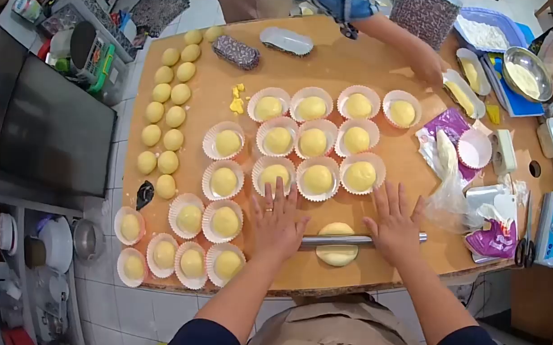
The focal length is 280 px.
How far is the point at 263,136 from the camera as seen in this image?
60.3 cm

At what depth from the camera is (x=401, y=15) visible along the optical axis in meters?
0.545

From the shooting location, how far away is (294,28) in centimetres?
68.0

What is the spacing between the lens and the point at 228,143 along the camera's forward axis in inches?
24.46

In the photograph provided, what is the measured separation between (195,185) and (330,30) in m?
0.525

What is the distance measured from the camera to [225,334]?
32.3 cm

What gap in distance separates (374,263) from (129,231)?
57.5 cm

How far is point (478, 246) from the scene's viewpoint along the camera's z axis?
0.435 m

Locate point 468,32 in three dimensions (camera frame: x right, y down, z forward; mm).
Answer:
(543, -429, 593)

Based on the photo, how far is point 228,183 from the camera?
0.600 meters

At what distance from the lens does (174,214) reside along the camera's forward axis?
1.939 feet

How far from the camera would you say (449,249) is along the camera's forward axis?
0.497m

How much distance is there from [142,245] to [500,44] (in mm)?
1104

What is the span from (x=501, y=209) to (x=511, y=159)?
0.122m

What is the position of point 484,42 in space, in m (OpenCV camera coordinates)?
(0.593, -0.402, 0.578)

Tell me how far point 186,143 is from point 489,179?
29.49 inches

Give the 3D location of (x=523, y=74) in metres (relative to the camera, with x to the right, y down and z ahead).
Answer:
(0.655, -0.281, 0.491)

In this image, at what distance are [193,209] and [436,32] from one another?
69.9 cm
